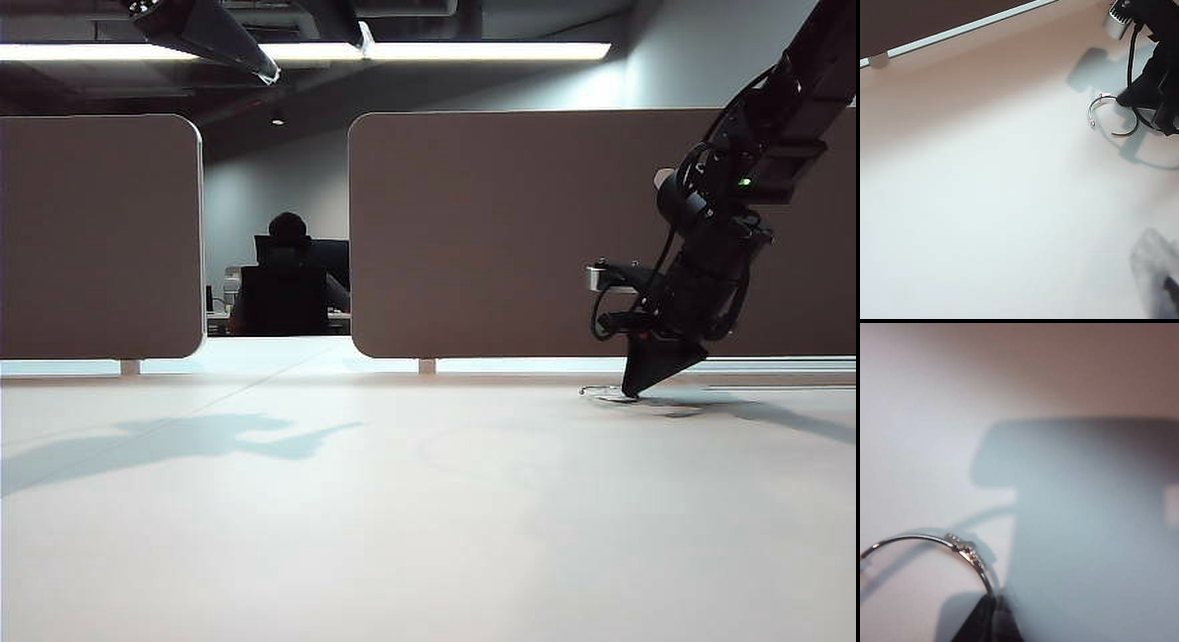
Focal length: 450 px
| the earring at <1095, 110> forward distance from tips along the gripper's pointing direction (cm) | 37 |
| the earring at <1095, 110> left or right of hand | right |
